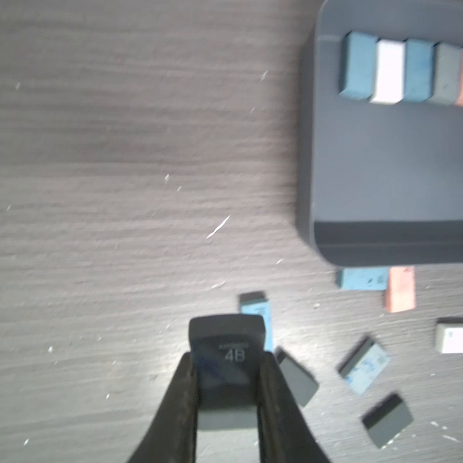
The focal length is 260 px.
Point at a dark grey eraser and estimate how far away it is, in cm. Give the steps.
Location: (390, 417)
Edge pixels: (369, 436), (406, 406)
Apparent size = sqrt((406 - 369)^2 + (436 - 406)^2) = 48 px
Actual size ≈ 4.5 cm
Depth = focal length * actual size / apparent size = 260 * 4.5 / 48 = 24.4 cm
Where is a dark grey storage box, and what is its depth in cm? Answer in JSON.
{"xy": [428, 184], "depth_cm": 24.2}
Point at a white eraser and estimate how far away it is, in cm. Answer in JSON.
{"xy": [390, 49], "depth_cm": 21.6}
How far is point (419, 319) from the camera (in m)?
0.25
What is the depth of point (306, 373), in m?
0.23
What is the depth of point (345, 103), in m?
0.22
